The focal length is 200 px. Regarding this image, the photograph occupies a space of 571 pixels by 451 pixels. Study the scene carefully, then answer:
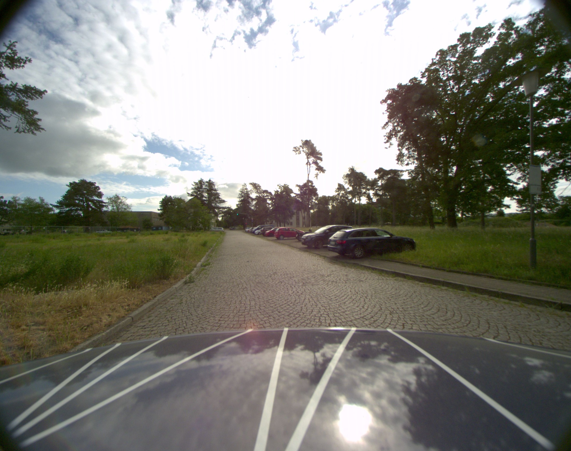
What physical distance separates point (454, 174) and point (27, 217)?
119976mm

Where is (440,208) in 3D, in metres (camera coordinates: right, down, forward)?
(23.18, -2.95, 30.25)

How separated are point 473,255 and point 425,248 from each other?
2384 millimetres

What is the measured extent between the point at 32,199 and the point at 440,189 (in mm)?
113984

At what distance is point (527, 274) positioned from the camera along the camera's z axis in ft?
17.6

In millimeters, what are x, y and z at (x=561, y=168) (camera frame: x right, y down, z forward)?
(18665, -4036, 13601)

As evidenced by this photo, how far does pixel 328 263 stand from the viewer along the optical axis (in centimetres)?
925

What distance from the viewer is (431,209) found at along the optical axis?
29.1m

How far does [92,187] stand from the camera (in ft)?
228

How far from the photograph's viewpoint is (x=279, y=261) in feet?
31.6

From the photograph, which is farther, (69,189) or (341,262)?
(69,189)

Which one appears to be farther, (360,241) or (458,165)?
(458,165)

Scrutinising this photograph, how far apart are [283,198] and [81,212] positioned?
2794 inches

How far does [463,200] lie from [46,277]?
35963mm

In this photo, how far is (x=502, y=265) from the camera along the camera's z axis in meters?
5.87

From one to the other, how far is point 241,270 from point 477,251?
8.64 m

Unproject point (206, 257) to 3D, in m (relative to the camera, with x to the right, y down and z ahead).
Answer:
(-4.54, 1.66, 11.29)

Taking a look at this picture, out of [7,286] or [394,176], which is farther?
[394,176]

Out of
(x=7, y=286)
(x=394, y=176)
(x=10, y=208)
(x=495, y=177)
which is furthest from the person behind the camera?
(x=10, y=208)

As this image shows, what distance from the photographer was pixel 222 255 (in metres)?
11.9

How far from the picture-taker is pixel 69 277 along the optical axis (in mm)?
5378

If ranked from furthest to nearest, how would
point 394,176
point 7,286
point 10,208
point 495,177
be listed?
point 10,208 → point 394,176 → point 495,177 → point 7,286

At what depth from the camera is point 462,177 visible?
80.7 feet
